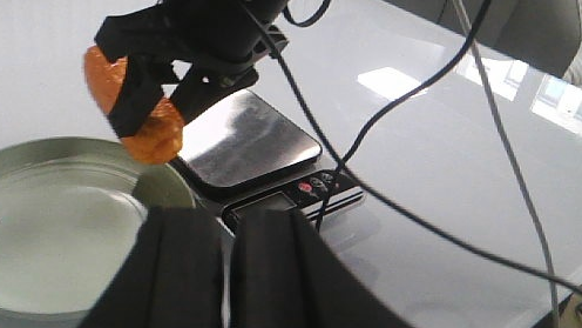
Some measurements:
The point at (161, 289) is 27 centimeters above the table.
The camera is 33 centimeters above the table.
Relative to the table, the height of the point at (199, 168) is 4 centimeters.
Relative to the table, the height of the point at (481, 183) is 0 centimeters.
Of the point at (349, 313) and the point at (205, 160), the point at (205, 160) is lower.
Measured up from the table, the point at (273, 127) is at 4 centimeters.
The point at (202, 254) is 26 centimeters above the table.
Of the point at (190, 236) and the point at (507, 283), the point at (190, 236) is higher.
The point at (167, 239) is 26 centimeters above the table.
